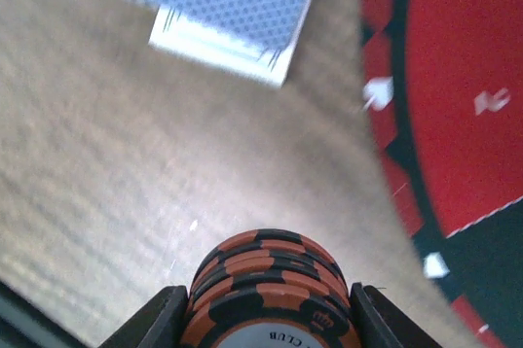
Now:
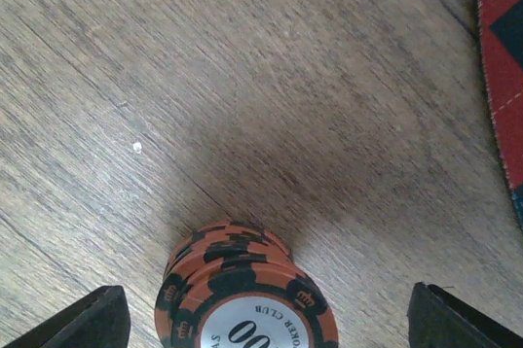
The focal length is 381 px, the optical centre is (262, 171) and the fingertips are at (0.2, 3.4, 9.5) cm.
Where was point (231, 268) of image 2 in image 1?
[235, 293]
